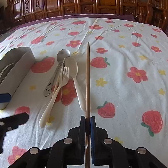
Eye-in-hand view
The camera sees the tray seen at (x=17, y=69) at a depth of twenty-six centimetres.
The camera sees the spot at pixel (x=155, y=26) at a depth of fifty centimetres.
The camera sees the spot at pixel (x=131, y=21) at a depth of fifty-three centimetres.
